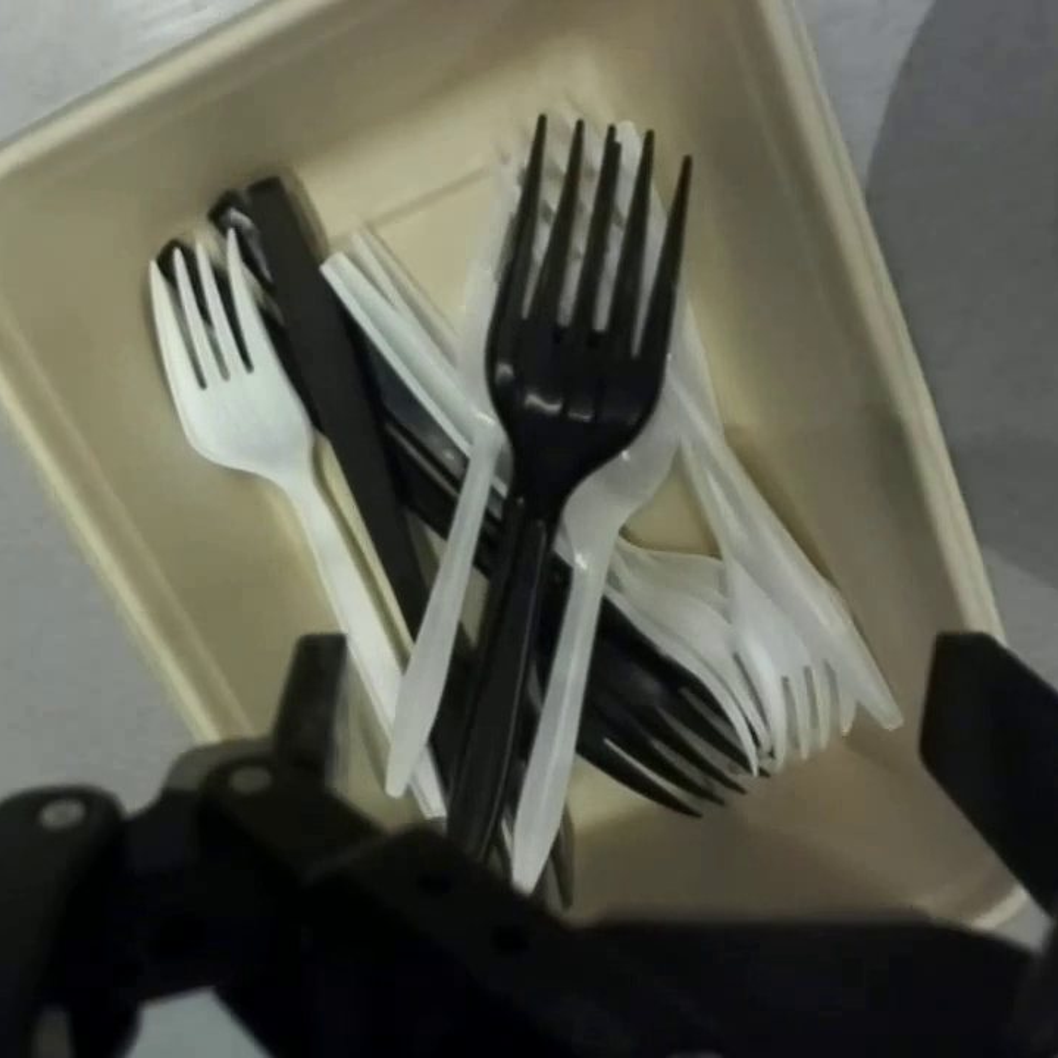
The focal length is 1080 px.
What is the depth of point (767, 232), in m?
0.194
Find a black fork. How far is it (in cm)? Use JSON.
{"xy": [572, 372], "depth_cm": 20.3}
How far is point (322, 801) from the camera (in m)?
0.113
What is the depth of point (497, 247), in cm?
21.6
